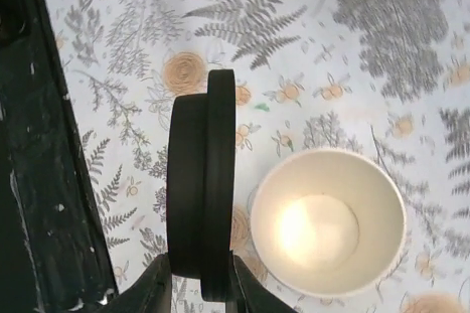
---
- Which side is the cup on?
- right
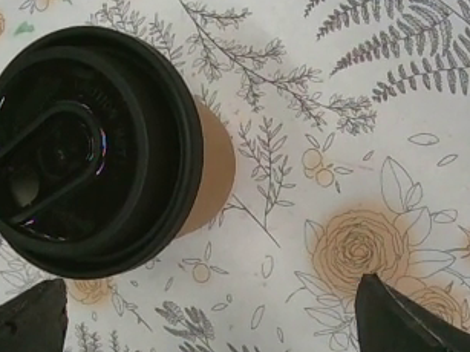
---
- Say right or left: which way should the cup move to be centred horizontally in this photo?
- right
